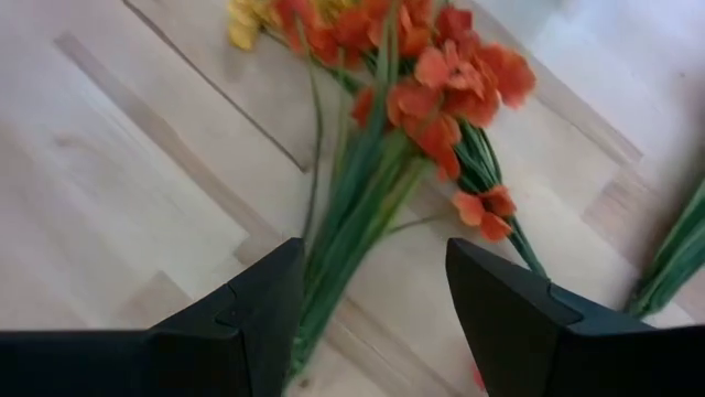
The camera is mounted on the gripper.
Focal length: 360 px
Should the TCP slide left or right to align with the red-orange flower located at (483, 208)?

right

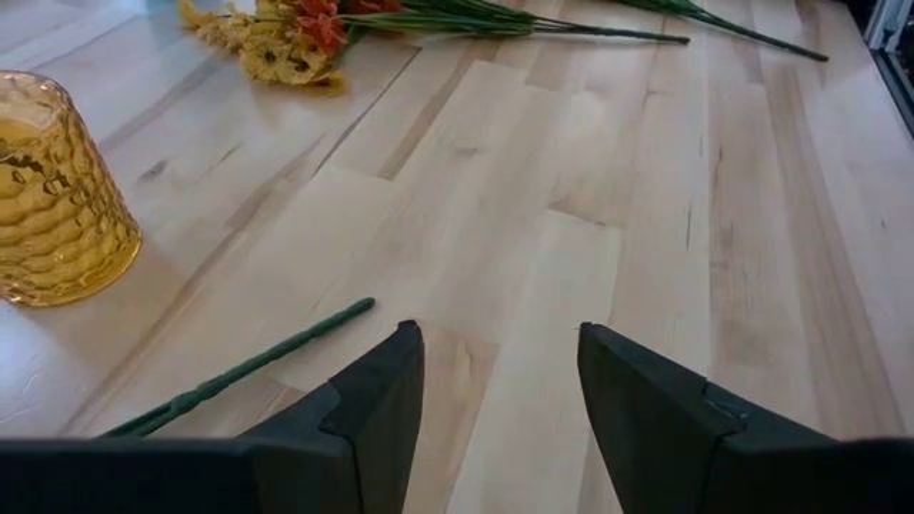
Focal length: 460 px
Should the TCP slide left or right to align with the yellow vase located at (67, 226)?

left

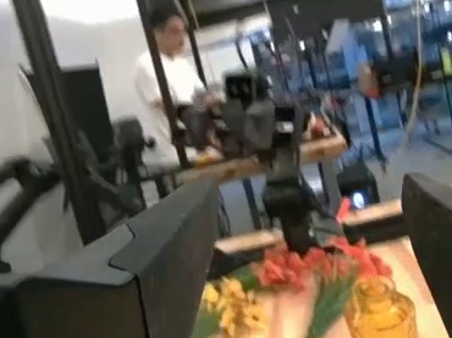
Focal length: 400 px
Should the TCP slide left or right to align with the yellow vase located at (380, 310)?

right

